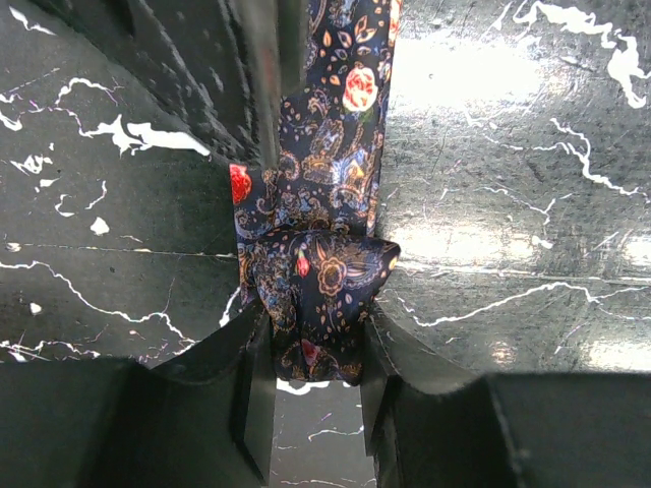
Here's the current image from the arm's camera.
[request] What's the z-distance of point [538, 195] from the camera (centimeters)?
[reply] 14.2 cm.
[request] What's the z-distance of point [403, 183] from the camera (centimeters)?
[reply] 14.1 cm.
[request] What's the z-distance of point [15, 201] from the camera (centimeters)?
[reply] 14.4 cm.
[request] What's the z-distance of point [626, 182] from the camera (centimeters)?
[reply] 14.1 cm.
